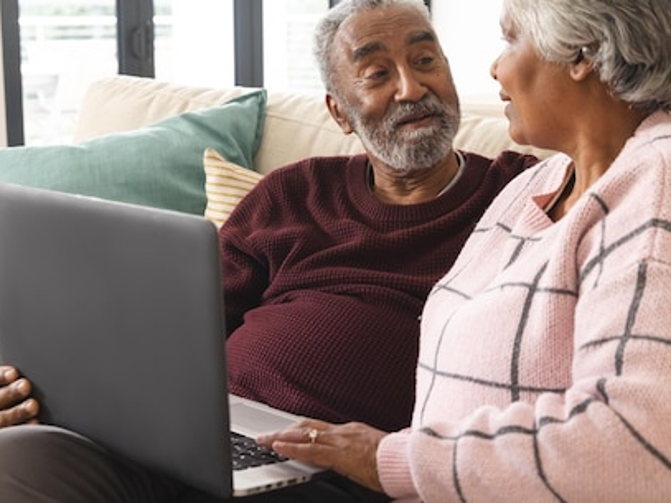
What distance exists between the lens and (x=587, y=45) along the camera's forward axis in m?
1.26

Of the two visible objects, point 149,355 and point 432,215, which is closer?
point 149,355

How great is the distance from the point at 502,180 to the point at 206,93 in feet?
2.86

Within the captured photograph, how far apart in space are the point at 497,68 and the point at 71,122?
3.24 metres

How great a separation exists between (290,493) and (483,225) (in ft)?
1.27

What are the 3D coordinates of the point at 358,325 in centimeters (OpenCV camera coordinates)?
(3, 10, 166)

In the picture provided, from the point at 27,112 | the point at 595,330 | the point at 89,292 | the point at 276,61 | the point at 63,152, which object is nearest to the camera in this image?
the point at 595,330

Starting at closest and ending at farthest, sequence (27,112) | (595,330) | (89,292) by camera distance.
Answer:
1. (595,330)
2. (89,292)
3. (27,112)

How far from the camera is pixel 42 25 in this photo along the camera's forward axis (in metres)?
4.22

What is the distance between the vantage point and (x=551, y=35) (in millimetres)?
1265

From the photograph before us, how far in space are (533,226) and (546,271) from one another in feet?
0.44

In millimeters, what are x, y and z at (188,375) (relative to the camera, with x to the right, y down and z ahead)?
(-142, 120, 1211)

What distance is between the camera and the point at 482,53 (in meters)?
5.32

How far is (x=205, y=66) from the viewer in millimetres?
4834

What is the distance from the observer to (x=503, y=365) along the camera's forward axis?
1.21m

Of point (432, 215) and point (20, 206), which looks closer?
point (20, 206)

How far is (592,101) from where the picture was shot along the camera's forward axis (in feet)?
4.24

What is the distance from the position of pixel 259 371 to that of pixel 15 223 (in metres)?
0.41

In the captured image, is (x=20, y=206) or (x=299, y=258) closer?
(x=20, y=206)

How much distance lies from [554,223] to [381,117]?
0.59 meters

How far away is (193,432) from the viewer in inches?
48.2

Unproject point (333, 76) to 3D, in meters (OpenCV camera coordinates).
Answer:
(0.00, -0.27, 1.96)

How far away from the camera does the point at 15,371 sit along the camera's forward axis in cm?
153
